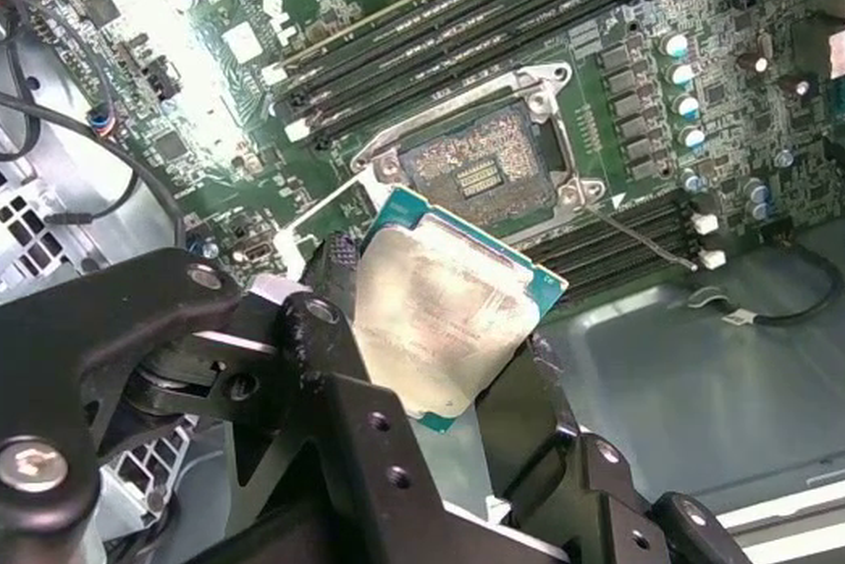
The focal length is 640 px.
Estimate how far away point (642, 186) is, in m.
0.296
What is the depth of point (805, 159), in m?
0.287
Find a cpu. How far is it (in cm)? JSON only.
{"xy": [446, 311], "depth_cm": 13.6}
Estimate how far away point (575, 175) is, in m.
0.288
